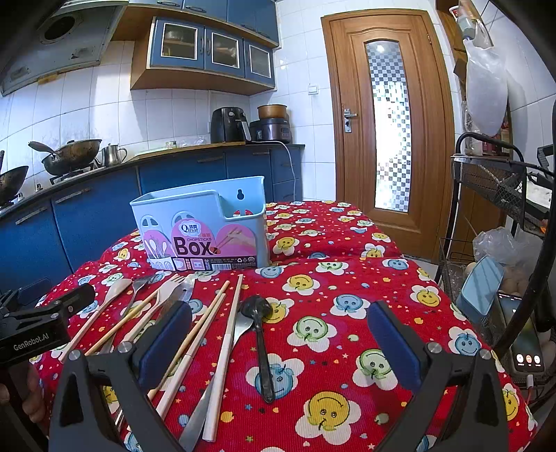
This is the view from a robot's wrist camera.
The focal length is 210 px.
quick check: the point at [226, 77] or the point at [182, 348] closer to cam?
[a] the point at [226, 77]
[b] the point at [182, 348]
[b]

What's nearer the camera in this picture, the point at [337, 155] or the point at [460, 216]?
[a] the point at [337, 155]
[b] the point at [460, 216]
[b]

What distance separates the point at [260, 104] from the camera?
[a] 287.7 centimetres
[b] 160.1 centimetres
[b]

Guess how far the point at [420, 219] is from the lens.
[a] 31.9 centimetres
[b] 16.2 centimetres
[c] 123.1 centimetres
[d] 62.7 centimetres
[c]

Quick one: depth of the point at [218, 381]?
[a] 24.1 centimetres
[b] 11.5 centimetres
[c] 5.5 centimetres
[b]

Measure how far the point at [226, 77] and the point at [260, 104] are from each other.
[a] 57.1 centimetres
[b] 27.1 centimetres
[a]

